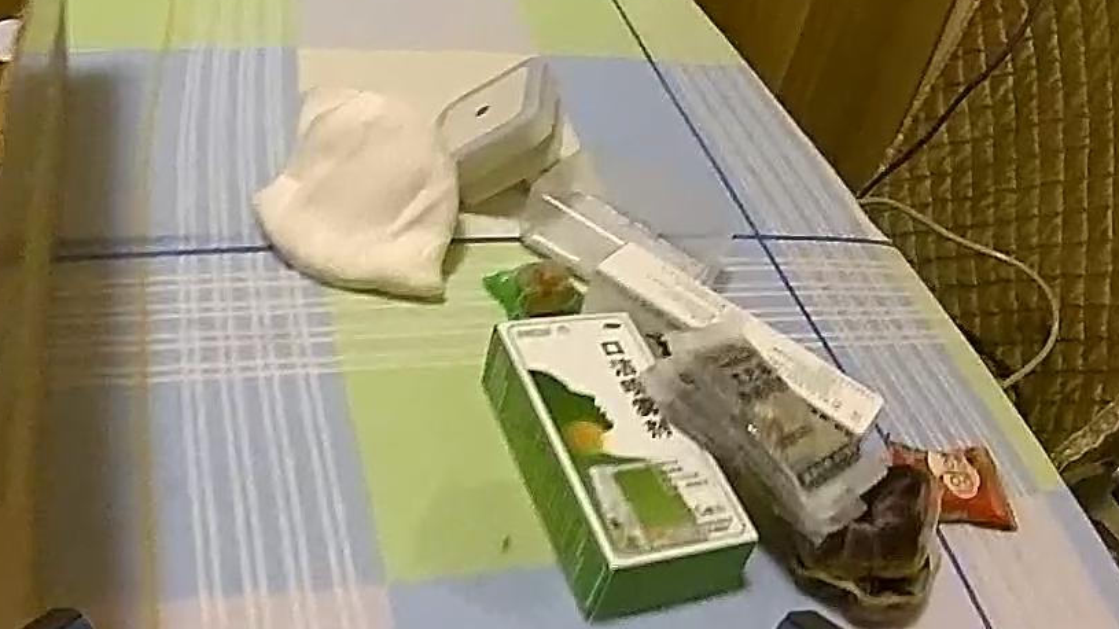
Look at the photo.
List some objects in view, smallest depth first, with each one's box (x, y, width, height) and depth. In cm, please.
1. green tissue pack: [483, 314, 274, 305], 32.3 cm
2. clear plastic food package: [645, 321, 241, 224], 32.5 cm
3. red snack packet: [891, 444, 126, 86], 37.8 cm
4. green wrapped candy: [482, 261, 102, 59], 42.5 cm
5. white cloth cap: [253, 88, 206, 211], 42.7 cm

